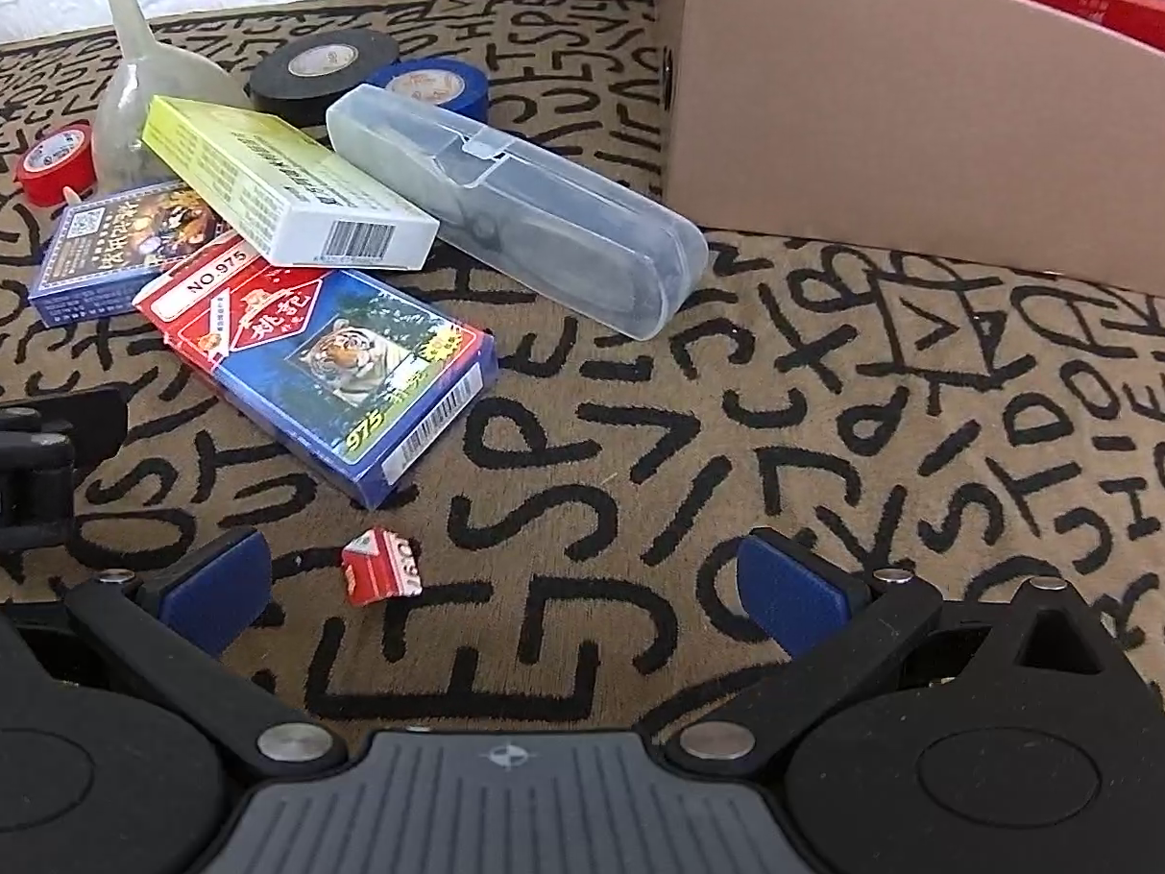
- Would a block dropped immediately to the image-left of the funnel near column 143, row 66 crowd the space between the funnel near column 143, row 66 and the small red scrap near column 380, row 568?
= no
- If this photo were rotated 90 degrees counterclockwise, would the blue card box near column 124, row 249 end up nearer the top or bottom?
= bottom
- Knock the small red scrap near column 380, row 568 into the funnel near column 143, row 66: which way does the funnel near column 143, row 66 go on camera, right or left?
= left
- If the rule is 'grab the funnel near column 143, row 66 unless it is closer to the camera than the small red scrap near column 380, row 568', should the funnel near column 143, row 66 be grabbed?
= yes
